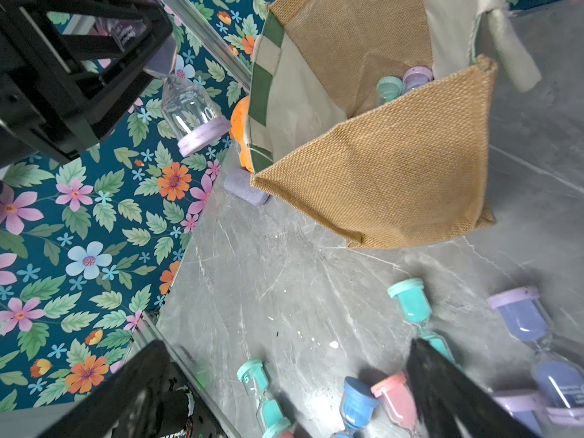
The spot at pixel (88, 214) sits 55.5 cm from the camera.
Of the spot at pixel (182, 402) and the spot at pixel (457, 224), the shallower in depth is the spot at pixel (457, 224).
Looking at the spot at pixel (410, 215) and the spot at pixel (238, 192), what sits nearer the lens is the spot at pixel (410, 215).
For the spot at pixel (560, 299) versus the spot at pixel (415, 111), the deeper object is the spot at pixel (560, 299).
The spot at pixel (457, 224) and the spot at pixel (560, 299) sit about 10.9 cm from each other.
